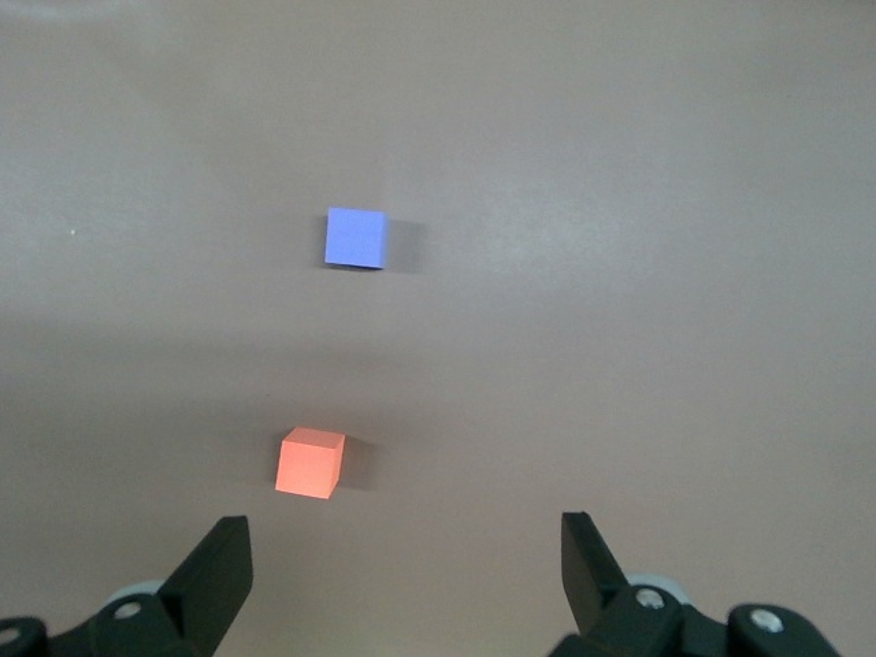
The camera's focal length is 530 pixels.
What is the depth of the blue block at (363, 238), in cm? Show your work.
Physical size ≈ 6.3 cm
Edge pixels: (327, 235), (384, 240)
Size in pixels = √((384 - 327)² + (240 - 235)²) = 57 px
Distance from the camera = focal length × physical size / size in pixels = 530 × 6.3 / 57 = 58.6 cm
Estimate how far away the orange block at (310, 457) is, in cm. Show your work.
Physical size ≈ 7.6 cm
Edge pixels: (304, 495), (315, 430)
Size in pixels = √((315 - 304)² + (495 - 430)²) = 66 px
Distance from the camera = focal length × physical size / size in pixels = 530 × 7.6 / 66 = 61.0 cm
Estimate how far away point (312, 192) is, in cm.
62.7
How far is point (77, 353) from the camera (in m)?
0.653
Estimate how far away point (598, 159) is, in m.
0.619
